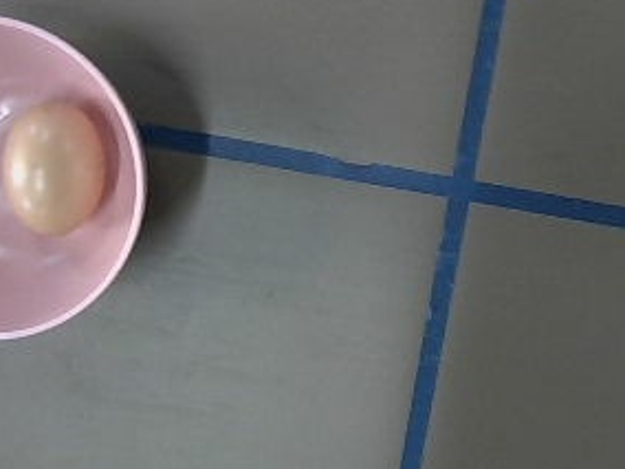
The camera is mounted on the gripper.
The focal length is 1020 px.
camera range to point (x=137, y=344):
488 mm.
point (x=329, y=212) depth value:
468 mm.
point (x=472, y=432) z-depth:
476 mm.
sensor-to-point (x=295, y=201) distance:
469 mm.
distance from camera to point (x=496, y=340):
469 mm.
